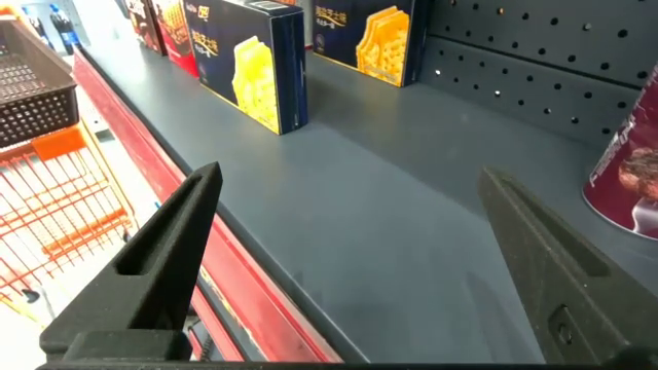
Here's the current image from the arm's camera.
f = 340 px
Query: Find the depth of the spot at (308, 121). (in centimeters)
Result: 36 cm
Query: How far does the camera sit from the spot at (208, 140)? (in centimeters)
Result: 34 cm
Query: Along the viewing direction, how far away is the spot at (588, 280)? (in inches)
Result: 3 in
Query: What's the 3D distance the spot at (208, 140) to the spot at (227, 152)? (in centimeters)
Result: 3 cm
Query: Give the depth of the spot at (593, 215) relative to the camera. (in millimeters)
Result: 270 mm
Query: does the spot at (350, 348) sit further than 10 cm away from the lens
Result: Yep
